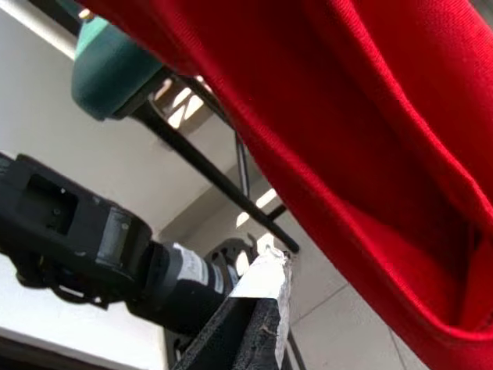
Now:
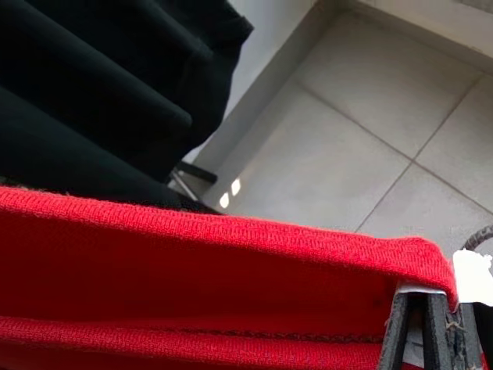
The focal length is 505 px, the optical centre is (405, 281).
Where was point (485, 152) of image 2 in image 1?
out of view
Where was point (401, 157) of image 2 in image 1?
out of view
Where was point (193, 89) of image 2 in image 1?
out of view
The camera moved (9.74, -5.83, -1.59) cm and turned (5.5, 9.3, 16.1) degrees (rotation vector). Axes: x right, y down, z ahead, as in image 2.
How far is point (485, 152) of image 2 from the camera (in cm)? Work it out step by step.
Match in image 1: out of view, so can't triangulate
Depth by eye ≈ 104.9 cm
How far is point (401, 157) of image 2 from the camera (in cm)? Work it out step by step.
Match in image 1: out of view, so can't triangulate
Depth by eye ≈ 117.3 cm
